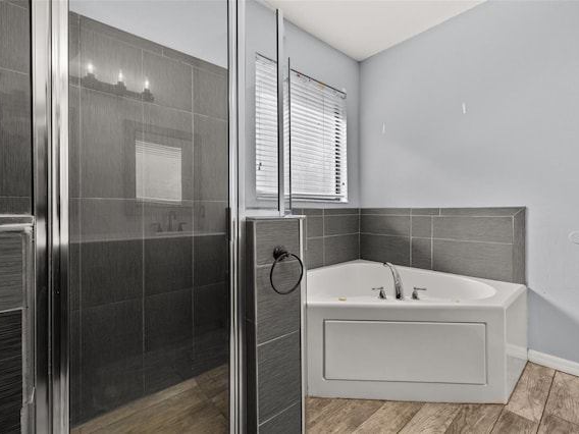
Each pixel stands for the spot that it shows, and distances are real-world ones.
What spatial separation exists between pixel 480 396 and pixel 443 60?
97.7 inches

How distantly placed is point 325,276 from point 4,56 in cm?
235

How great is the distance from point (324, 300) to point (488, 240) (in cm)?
139

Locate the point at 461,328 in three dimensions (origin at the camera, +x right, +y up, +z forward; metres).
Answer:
(0.95, -0.62, 1.73)

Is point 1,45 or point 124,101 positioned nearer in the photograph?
point 1,45

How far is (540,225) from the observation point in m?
2.16

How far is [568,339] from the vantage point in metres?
2.05

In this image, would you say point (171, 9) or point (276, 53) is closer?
point (171, 9)

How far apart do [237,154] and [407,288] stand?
6.86 ft

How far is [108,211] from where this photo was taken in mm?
927

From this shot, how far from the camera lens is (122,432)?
0.97 meters

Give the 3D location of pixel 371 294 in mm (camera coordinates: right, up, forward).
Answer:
(747, -708, 2868)

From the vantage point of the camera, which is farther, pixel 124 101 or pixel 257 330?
pixel 257 330

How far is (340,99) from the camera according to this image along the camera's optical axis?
3052 millimetres

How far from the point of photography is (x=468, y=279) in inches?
93.3

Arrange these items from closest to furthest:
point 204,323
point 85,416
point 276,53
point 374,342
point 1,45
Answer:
point 1,45 < point 85,416 < point 204,323 < point 276,53 < point 374,342

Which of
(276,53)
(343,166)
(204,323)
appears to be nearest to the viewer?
(204,323)

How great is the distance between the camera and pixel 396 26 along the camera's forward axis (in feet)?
8.76

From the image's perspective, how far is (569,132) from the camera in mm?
2028

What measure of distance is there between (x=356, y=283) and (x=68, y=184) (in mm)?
2489

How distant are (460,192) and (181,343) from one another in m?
2.37

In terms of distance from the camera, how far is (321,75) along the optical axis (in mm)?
2876

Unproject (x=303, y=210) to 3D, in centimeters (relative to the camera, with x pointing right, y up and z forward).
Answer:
(12, 6, 268)
